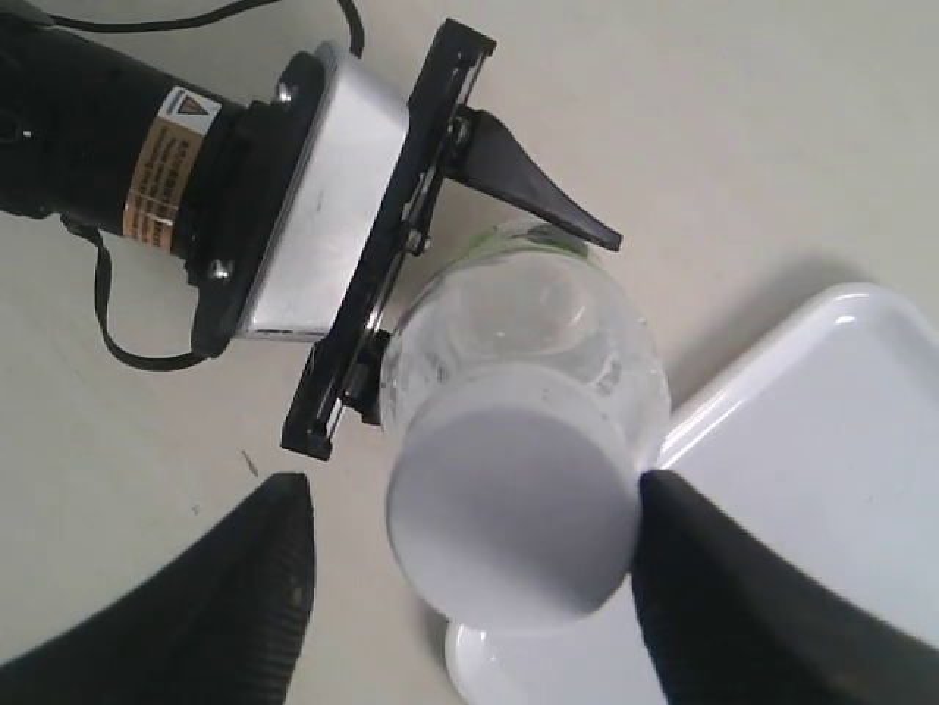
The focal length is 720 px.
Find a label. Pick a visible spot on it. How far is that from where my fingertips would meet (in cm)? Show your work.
Where the fingertips would meet: pixel (476, 528), depth: about 12.0 cm
Label: pixel (187, 113), depth: about 23.5 cm
Forward = object depth - fingertip depth = 23.5 - 12.0 = 11.5 cm
Right of the fingertips: about -9.2 cm
Down from the fingertips: about -10.2 cm
Total distance = sqrt(forward^2 + right^2 + down^2) = sqrt(11.5^2 + (-9.2)^2 + (-10.2)^2) = 17.9 cm
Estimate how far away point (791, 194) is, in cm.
33.5
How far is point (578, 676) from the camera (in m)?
0.32
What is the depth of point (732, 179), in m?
0.34
